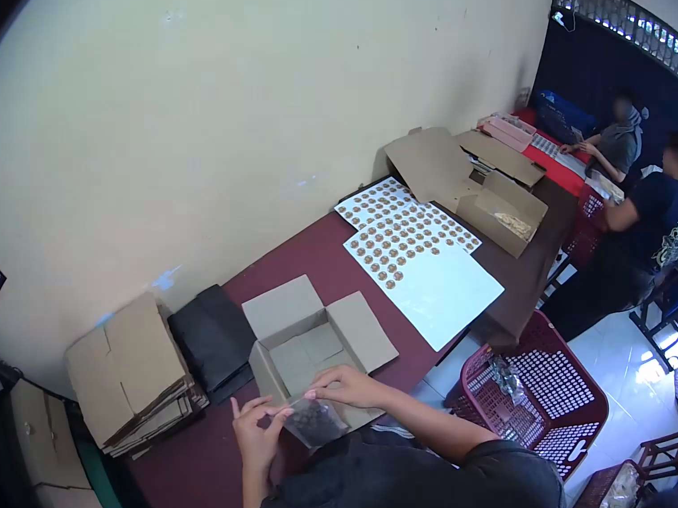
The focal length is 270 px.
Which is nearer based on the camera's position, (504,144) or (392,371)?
(392,371)

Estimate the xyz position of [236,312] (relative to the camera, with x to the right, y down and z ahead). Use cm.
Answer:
(-32.1, 18.0, 79.9)

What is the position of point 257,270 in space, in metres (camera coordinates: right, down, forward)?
(-0.280, 0.056, 0.909)

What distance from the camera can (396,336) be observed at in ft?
2.42

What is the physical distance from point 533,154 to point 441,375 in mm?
1506

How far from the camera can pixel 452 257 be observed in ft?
2.81

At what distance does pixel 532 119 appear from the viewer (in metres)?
1.68

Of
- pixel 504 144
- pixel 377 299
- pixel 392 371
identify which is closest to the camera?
pixel 392 371

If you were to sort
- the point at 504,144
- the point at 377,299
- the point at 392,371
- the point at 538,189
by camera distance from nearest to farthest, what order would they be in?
the point at 392,371 < the point at 377,299 < the point at 538,189 < the point at 504,144

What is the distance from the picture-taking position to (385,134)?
1.07 m

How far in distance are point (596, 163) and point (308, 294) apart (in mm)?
2055

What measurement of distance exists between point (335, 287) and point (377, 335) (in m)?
0.25

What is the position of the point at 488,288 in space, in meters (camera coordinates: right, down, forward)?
(0.470, 0.109, 0.766)

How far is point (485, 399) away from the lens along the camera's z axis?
834 mm

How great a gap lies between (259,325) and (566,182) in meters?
1.75

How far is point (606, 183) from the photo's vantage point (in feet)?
2.67

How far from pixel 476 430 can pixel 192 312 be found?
2.728 ft

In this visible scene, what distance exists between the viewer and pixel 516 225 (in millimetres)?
911

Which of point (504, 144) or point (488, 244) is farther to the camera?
point (504, 144)

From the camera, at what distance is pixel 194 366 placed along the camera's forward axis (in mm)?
654

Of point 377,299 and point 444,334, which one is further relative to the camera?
point 377,299

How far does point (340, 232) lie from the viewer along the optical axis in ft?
3.23

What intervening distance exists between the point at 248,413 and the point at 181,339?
49.6 centimetres
